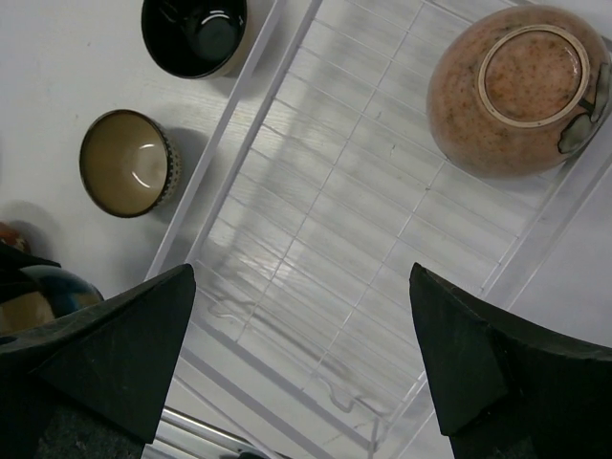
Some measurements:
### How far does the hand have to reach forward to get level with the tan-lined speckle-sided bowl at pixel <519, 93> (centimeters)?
About 14.8 cm

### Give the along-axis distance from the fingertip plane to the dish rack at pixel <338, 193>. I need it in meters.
About 0.199 m

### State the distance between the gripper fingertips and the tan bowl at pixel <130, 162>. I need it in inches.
About 14.5 in

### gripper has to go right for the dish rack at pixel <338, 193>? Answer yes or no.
Yes

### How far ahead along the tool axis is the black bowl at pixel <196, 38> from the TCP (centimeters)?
About 33.1 cm

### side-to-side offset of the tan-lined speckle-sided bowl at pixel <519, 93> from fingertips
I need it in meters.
Right 0.142 m

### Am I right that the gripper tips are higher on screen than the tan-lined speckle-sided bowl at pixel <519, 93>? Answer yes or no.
No

